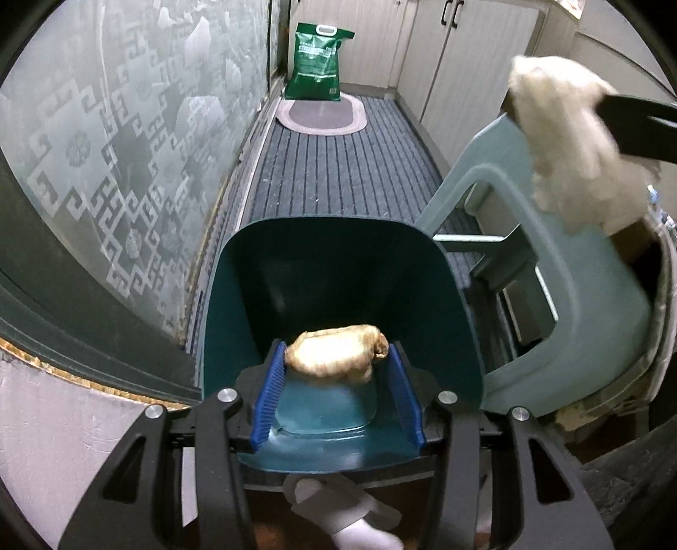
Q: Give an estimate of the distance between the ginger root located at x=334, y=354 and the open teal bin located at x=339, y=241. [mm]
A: roughly 185 mm
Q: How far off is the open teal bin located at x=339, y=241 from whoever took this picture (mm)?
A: roughly 279 mm
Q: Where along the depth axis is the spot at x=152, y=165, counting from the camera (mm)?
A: roughly 210 mm
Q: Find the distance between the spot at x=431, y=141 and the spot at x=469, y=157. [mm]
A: roughly 755 mm
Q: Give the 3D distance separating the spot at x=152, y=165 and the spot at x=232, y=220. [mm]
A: roughly 293 mm
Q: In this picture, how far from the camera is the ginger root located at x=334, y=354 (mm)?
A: roughly 110 mm
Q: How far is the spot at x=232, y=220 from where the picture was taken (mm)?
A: roughly 502 mm
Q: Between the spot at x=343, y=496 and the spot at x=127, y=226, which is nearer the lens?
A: the spot at x=127, y=226
